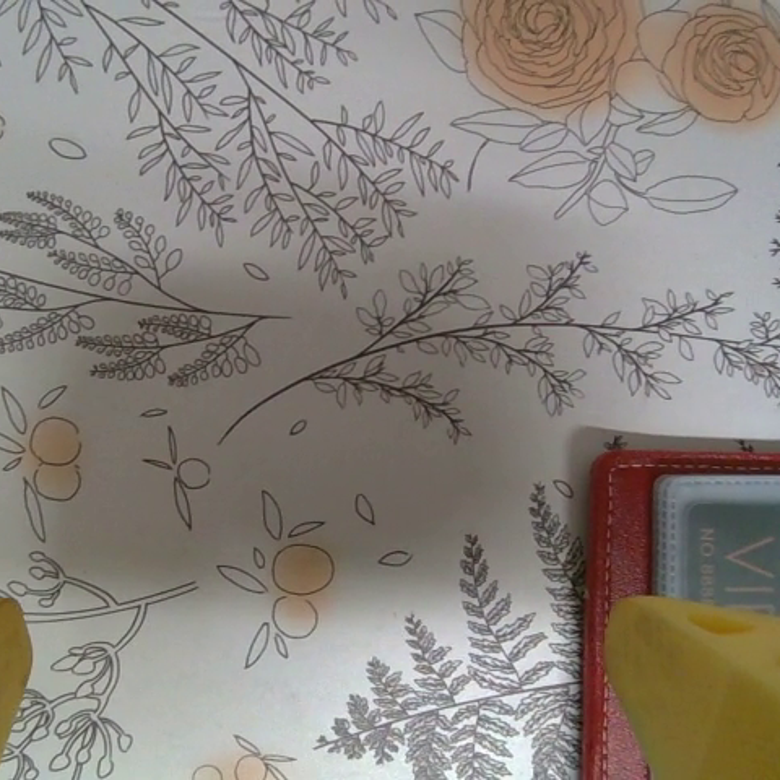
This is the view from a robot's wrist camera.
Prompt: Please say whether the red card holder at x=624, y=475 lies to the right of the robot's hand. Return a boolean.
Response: true

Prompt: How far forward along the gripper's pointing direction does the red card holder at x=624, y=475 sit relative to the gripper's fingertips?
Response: Looking down the gripper's axis, the fingertips are behind the red card holder at x=624, y=475 by 39 mm.

